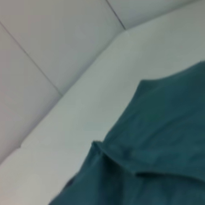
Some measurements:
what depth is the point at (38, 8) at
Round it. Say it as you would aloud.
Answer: One hundred six centimetres
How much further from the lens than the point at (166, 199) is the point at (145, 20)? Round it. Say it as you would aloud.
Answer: Seventy-four centimetres
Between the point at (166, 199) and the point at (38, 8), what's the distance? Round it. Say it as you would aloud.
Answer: Eighty centimetres
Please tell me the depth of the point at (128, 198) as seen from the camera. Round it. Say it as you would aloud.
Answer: Forty-eight centimetres
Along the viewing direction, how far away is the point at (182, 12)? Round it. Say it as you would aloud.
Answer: One hundred centimetres
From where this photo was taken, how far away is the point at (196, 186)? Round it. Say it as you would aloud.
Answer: Forty-one centimetres
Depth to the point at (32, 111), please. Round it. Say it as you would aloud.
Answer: One hundred three centimetres
